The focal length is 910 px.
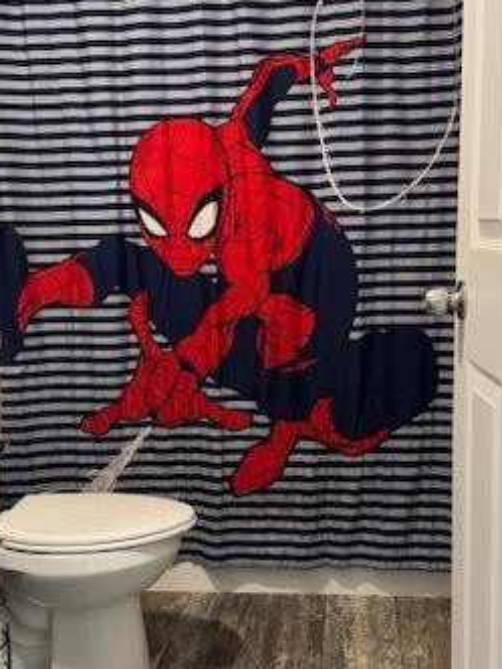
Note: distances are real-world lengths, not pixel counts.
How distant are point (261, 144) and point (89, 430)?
0.95m

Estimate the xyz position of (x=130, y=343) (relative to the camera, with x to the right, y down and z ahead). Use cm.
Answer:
(-34, 3, 260)

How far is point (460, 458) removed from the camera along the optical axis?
61.9 inches

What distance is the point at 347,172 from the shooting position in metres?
2.46

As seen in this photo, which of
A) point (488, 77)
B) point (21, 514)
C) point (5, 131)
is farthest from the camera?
point (5, 131)

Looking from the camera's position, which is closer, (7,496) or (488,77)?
(488,77)

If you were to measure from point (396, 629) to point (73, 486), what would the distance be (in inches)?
39.6

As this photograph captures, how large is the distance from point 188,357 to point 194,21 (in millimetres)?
906

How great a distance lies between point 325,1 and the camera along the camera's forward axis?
7.92ft

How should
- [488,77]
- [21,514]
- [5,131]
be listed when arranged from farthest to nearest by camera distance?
[5,131], [21,514], [488,77]

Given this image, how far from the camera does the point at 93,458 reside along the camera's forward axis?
2.65 m

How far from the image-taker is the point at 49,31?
2504mm

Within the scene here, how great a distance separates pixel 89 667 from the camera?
6.91 feet

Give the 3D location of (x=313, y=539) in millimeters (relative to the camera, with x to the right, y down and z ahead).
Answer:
(181, 593, 2614)

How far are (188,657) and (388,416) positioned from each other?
84 centimetres

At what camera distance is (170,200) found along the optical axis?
8.29 feet

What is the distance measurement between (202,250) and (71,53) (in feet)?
2.09

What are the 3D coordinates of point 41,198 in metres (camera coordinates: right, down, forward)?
(-0.59, -0.38, 2.58)

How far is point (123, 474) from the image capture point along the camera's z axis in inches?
104

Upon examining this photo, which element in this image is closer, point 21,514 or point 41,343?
point 21,514

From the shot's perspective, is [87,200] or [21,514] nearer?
[21,514]

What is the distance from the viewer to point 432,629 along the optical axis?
7.90 feet

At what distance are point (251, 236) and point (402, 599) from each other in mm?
1127
